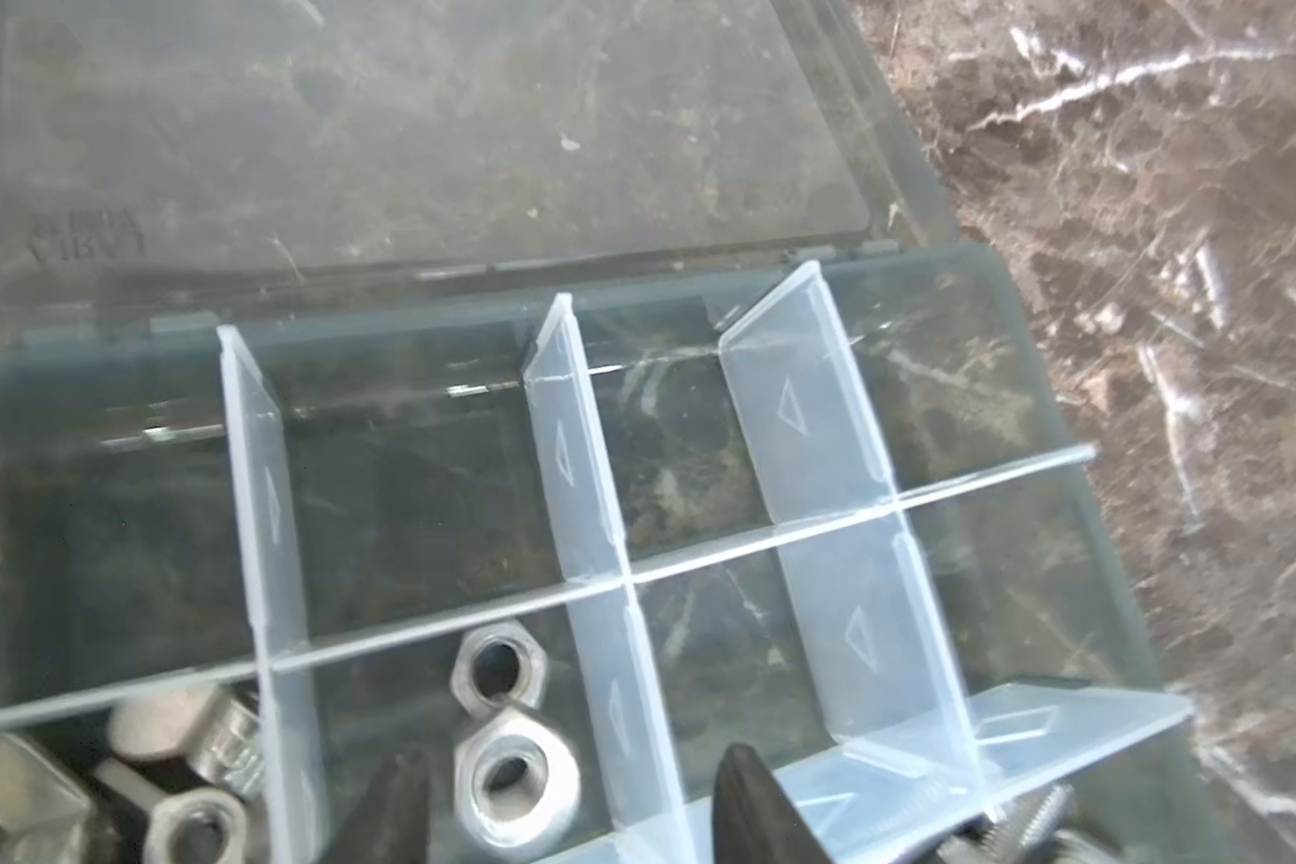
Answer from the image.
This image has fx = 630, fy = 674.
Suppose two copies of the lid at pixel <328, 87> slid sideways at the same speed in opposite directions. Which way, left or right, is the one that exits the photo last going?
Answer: Right.
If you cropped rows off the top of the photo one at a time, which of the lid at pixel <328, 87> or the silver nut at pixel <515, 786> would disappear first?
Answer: The lid.
